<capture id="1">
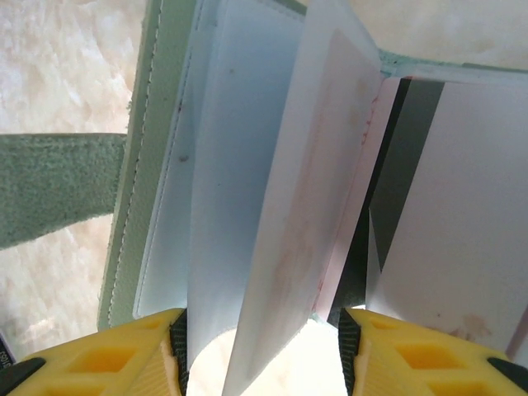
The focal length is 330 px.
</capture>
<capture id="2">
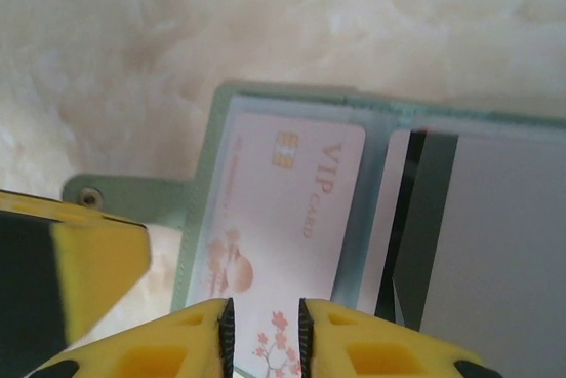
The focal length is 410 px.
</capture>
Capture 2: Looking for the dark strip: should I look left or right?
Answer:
right
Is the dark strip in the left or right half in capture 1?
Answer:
right
